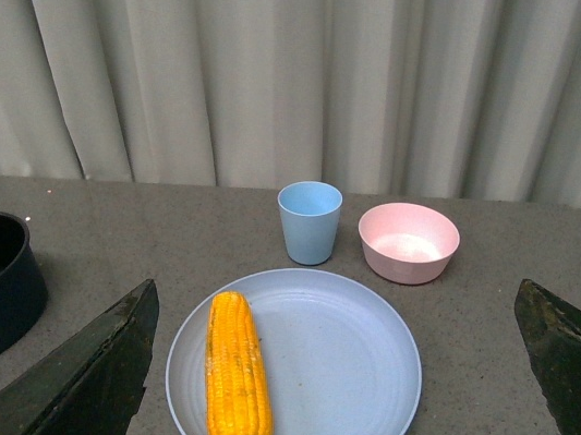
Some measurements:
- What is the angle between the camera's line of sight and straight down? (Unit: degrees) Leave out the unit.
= 56
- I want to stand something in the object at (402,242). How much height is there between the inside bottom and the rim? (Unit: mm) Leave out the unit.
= 42
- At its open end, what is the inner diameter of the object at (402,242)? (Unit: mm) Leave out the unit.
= 113
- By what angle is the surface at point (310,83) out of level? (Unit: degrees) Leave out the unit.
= 90
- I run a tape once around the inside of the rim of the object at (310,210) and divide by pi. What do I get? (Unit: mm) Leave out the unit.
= 74
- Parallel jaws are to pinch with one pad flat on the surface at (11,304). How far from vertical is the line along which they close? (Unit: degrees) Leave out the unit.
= 85
